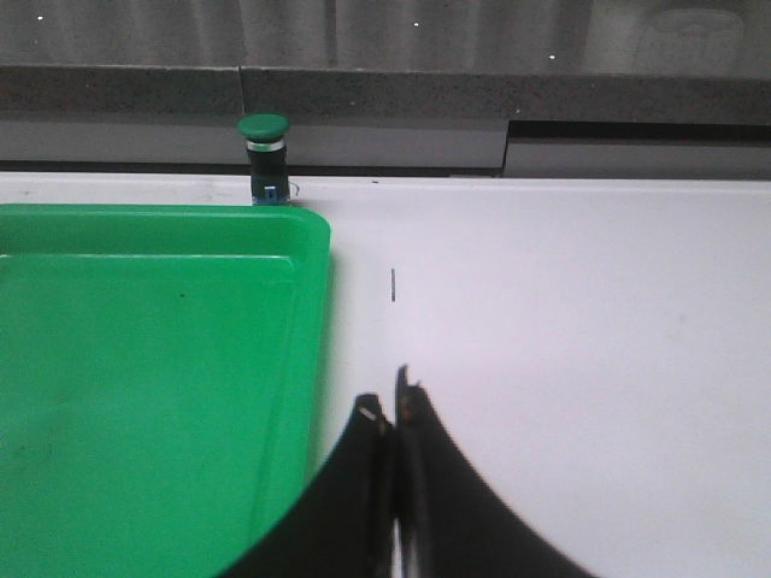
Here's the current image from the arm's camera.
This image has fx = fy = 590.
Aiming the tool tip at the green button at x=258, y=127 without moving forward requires ten centimetres left and two centimetres up.
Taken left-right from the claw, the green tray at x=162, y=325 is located fourteen centimetres left.
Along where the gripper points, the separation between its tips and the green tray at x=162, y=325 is twenty-three centimetres.
